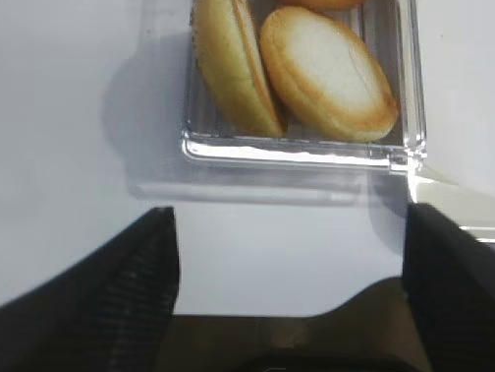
fingertip plane to the bun box at [304, 136] = 14 cm.
the bun box at [304, 136] L/R = Right.
